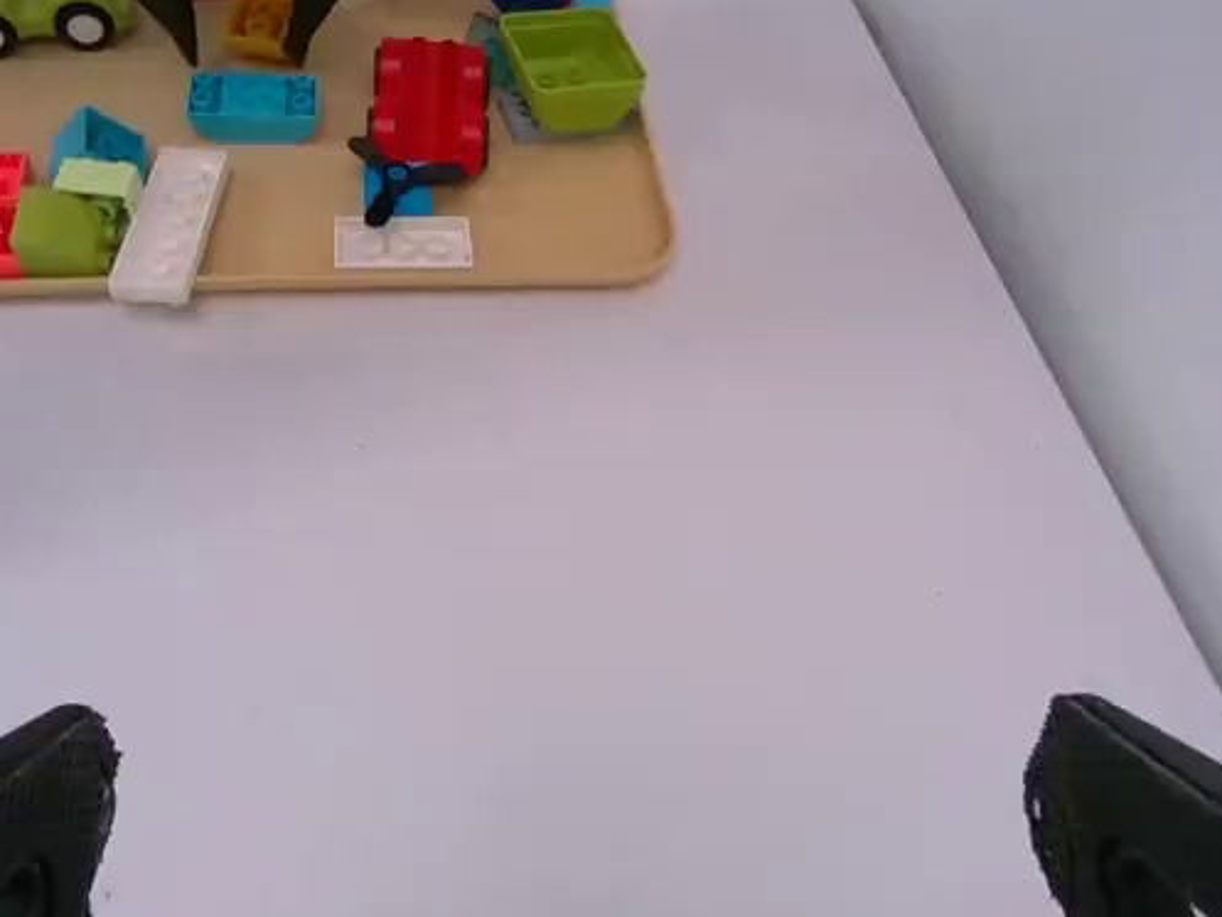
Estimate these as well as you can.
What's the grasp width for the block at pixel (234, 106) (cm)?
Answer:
Probably around 3.6 centimeters.
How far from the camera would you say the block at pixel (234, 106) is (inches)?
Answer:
The block at pixel (234, 106) sits about 19.0 inches away.
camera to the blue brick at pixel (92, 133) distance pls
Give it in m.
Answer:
Maybe 0.452 meters.
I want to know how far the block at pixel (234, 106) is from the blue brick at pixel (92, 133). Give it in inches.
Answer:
About 2.7 inches apart.
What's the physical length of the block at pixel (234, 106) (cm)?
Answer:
About 6.3 centimeters, I think.
